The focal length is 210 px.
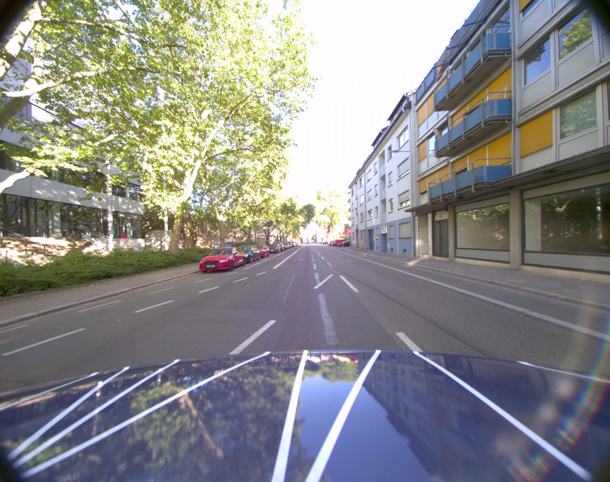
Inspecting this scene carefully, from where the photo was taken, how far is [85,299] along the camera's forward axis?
6.96m

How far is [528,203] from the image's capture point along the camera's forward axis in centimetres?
876

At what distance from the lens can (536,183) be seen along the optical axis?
8.06m

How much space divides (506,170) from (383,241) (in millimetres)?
17312

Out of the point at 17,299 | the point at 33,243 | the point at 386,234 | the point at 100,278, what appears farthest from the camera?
the point at 386,234

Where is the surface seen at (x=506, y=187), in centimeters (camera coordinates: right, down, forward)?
(800, -223, 856)

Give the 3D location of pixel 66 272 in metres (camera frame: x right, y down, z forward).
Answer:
(-9.23, 1.11, 8.25)

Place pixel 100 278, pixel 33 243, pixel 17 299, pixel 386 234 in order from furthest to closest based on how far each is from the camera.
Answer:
pixel 386 234
pixel 33 243
pixel 100 278
pixel 17 299

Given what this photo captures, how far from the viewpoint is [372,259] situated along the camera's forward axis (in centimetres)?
1939

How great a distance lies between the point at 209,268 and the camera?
11.8 meters

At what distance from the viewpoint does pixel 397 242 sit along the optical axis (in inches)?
829

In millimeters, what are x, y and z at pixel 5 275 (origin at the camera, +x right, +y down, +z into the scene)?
(-8932, 938, 6356)

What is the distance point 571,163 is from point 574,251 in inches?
423

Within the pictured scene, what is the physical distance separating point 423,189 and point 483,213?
487 cm

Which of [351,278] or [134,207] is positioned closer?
[351,278]

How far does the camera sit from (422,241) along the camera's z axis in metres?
16.8

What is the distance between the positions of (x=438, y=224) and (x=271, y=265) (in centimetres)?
1181

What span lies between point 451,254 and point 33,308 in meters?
18.0

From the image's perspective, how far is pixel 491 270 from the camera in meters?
10.0

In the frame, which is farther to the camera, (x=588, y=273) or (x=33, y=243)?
(x=33, y=243)

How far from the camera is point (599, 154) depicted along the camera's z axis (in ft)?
18.6

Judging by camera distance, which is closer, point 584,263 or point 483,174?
point 584,263

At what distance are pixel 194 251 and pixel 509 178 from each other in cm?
2048
